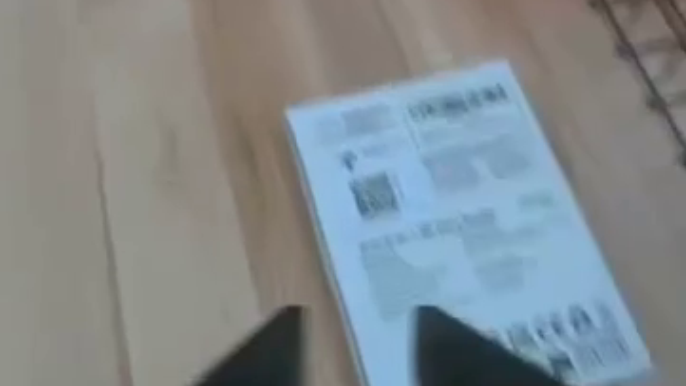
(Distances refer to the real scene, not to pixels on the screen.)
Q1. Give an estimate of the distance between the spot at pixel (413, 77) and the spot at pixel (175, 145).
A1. 9.3 cm

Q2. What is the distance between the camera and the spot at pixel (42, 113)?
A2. 22.5 cm

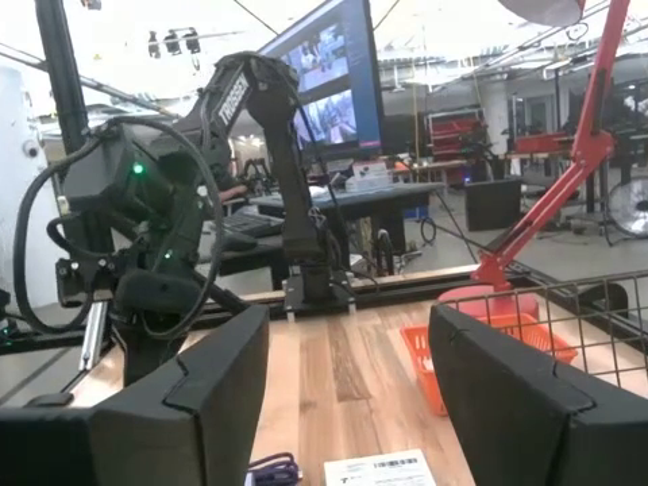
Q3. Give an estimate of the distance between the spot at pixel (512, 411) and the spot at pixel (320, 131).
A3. 130.2 cm

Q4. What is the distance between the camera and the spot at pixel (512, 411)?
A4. 7.2 cm

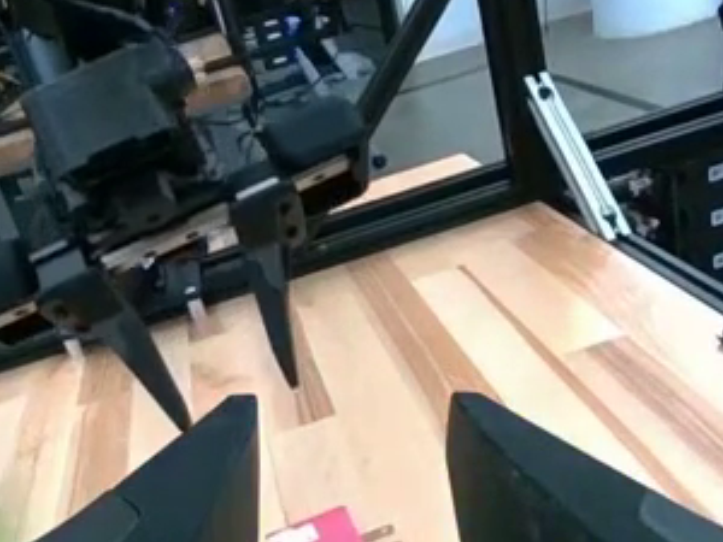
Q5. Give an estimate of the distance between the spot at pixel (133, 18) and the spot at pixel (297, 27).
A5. 205.0 cm

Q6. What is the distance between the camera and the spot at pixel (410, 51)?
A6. 62.7 cm

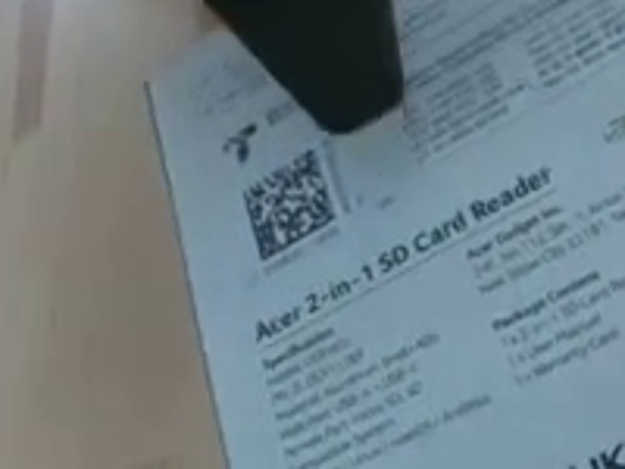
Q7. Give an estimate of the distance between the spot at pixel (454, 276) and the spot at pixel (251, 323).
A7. 2.8 cm

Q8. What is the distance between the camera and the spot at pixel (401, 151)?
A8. 13.1 cm

